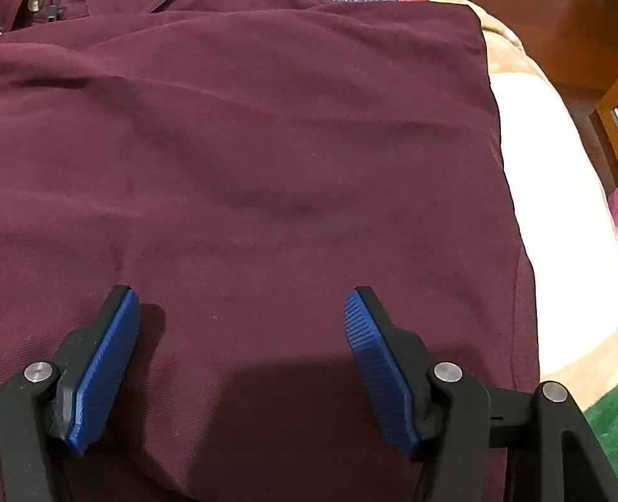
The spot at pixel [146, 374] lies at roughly 11.2 centimeters from the camera.
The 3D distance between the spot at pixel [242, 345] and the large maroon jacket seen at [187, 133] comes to 8.6 centimeters.
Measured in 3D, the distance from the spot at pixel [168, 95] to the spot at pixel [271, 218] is 7.1 centimeters.
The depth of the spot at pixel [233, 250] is 13.6 centimeters.
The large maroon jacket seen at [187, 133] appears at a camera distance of 14.5 centimeters.
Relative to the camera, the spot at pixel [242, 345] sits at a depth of 12.4 centimeters.
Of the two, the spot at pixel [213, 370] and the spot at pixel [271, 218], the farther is the spot at pixel [271, 218].
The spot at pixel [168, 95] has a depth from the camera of 14.8 centimeters.
